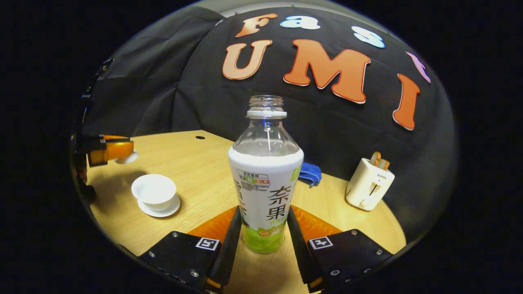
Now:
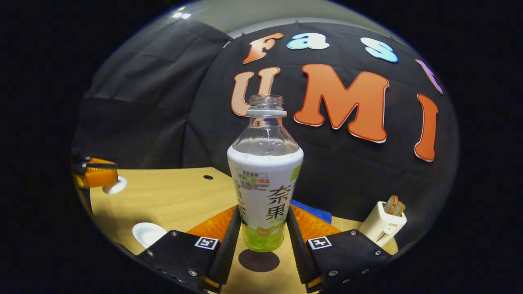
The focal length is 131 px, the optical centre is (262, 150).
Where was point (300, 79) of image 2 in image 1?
[290, 49]
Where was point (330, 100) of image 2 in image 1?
[316, 67]
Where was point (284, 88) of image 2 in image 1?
[275, 56]
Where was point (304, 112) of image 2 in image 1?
[292, 74]
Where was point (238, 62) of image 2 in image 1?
[230, 36]
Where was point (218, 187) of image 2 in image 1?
[210, 145]
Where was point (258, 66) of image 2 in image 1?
[250, 39]
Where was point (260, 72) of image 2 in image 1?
[252, 44]
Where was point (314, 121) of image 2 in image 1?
[301, 81]
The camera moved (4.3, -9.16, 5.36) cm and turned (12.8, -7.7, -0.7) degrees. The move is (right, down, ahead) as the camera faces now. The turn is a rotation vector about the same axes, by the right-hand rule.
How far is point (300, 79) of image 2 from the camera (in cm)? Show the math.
Match in image 1: (290, 49)
Lens distortion: too large to triangulate
Depth ≈ 48.4 cm
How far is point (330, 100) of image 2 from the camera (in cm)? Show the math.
Match in image 1: (316, 67)
Lens distortion: too large to triangulate
Depth ≈ 41.5 cm
